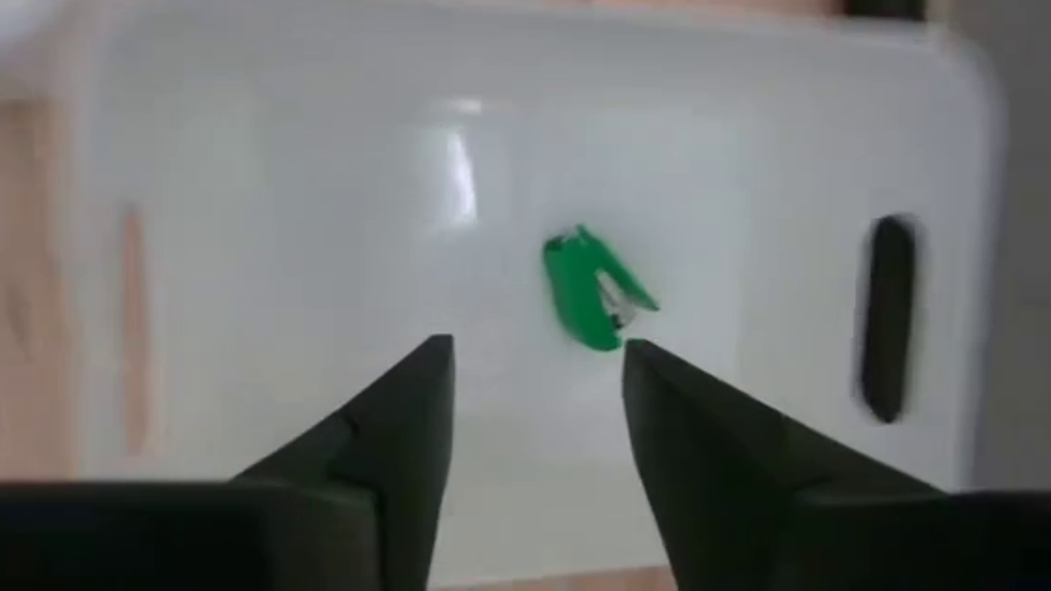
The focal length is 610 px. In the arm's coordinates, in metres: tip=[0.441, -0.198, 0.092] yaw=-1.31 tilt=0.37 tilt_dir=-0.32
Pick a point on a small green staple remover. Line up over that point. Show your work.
Small green staple remover: at (595, 289)
Spot straight below the gripper: (457, 302)
Gap right in the picture ≈ 0.042 m
Gap up in the picture ≈ 0.005 m
Picture right, in the arm's axes = (cos(yaw), sin(yaw)) = (cos(-1.31), sin(-1.31)) = (0.258, -0.966)
Picture up, in the arm's axes = (-sin(yaw), cos(yaw)) = (0.966, 0.258)
Move = gap right × picture right + gap up × picture up = 0.042 × (0.258, -0.966) + 0.005 × (0.966, 0.258) = (0.016, -0.039) m
New position = tip + move = (0.441, -0.198) + (0.016, -0.039) = (0.457, -0.237) m
Length of the move = √(0.016² + (-0.039)²) = 0.042 m
Lined up before the move (within 0.02 m)? 0.042 ≥ 0.02, so no
